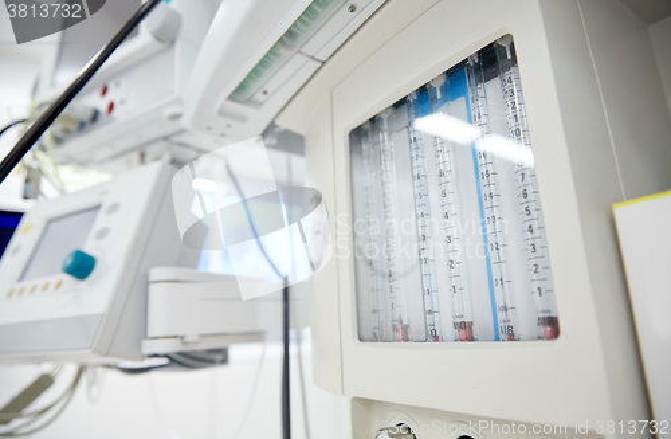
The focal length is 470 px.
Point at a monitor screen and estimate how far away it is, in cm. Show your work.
Pixel: (59, 243)
Endpoints: (24, 279), (98, 206)
Span in the image = sqrt((98 - 24)^2 + (279 - 206)^2) = 104 px
True span ≈ 15.0 cm
Depth = focal length * true span / span in the image = 470 * 15.0 / 104 = 67.8 cm
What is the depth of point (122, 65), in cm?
74.6
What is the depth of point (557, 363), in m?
0.33
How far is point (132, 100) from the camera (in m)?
0.73
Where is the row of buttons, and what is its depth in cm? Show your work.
Pixel: (34, 289)
Endpoints: (7, 294), (62, 283)
Span in the image = sqrt((62 - 7)^2 + (294 - 283)^2) = 56 px
True span ≈ 7.5 cm
Depth = focal length * true span / span in the image = 470 * 7.5 / 56 = 62.9 cm
